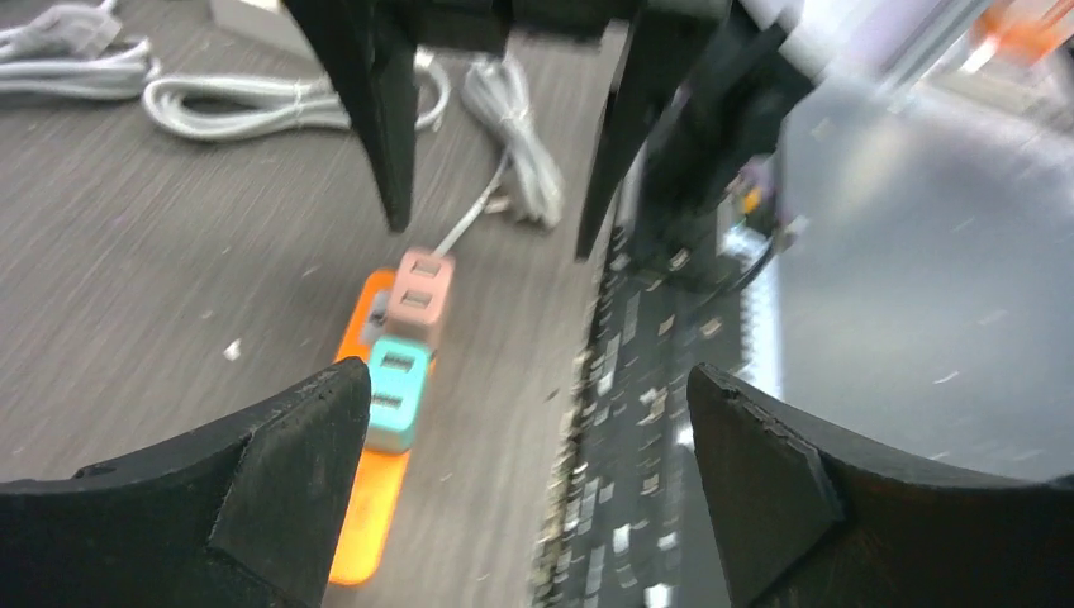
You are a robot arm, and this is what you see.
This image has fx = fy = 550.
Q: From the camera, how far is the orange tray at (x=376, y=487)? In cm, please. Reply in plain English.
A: The estimated depth of the orange tray at (x=376, y=487) from the camera is 25.2 centimeters.
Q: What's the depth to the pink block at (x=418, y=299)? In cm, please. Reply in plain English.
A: The distance from the camera to the pink block at (x=418, y=299) comes out to 25.6 centimeters.
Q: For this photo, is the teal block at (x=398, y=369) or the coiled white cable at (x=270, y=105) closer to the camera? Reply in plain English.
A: Looking at the teal block at (x=398, y=369) and the coiled white cable at (x=270, y=105), what sits nearer the lens is the teal block.
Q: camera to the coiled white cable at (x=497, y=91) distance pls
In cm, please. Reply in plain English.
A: The coiled white cable at (x=497, y=91) has a depth from the camera of 42.6 centimeters.
